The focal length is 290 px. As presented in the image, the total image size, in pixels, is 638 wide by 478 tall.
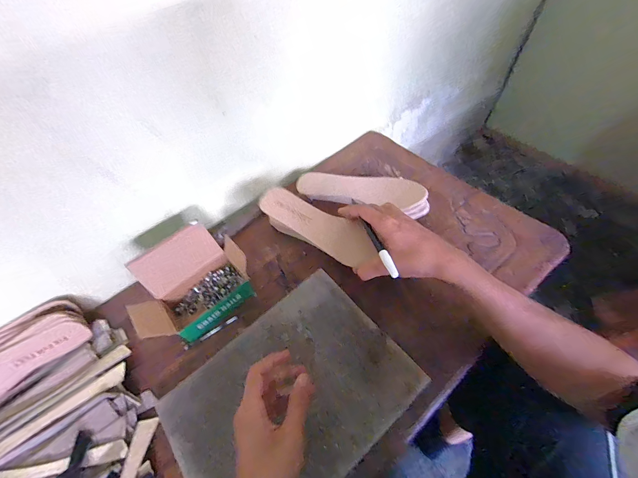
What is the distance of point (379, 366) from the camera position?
0.38 meters

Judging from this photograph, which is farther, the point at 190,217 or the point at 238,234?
the point at 238,234

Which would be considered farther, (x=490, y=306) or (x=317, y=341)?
(x=317, y=341)

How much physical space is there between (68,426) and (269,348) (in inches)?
10.43

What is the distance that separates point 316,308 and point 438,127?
0.83m

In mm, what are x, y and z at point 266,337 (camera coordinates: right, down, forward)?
(-77, 146, 421)

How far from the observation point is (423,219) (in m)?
0.53

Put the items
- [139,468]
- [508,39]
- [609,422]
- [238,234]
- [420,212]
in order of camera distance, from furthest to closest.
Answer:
[508,39], [238,234], [420,212], [139,468], [609,422]

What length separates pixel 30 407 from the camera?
0.39 m

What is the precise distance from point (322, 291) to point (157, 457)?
0.965ft

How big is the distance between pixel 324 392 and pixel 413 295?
0.633 feet

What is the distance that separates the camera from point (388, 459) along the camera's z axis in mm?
648

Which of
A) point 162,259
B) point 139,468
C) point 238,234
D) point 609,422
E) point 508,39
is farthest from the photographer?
point 508,39

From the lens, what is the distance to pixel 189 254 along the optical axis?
1.497ft

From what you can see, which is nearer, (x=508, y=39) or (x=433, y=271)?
(x=433, y=271)

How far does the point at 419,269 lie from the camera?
334 mm

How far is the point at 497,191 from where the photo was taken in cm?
117.8

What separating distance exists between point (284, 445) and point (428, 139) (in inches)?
37.66

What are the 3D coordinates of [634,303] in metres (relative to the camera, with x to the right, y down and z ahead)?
(0.769, 0.156, 0.694)

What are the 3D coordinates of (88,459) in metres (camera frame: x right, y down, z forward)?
(-0.274, 0.263, 0.339)

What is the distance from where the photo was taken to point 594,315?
2.530ft

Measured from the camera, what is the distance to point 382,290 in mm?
459

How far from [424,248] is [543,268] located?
279mm
